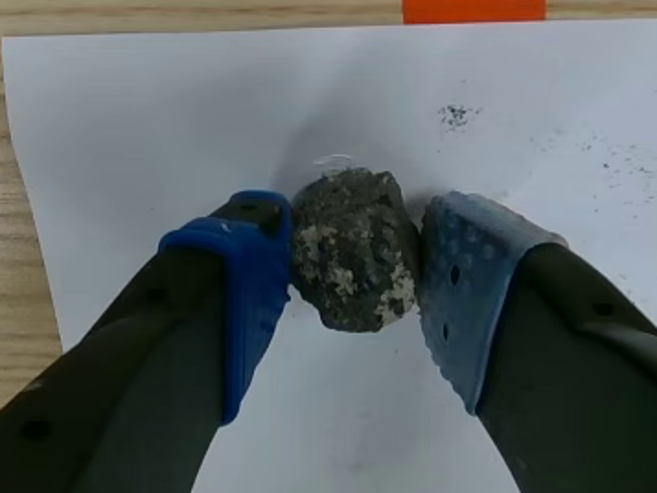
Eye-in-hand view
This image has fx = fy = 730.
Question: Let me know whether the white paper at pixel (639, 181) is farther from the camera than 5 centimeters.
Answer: yes

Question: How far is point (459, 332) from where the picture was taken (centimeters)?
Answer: approx. 12.4 centimeters

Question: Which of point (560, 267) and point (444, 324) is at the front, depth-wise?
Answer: point (560, 267)

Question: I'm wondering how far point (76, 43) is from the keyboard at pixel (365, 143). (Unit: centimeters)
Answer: I'd need a view that shows the keyboard, and this one doesn't.

